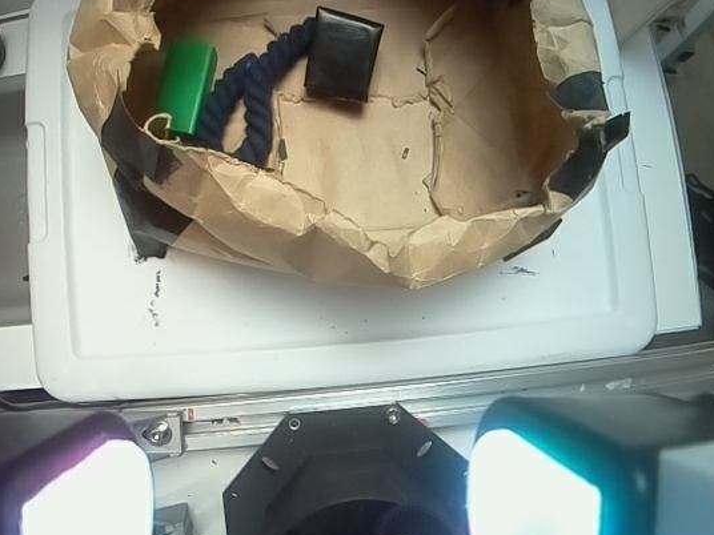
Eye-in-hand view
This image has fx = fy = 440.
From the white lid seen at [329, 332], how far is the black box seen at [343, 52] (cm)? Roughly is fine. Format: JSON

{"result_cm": 17}

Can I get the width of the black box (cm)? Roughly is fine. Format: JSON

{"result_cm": 4}

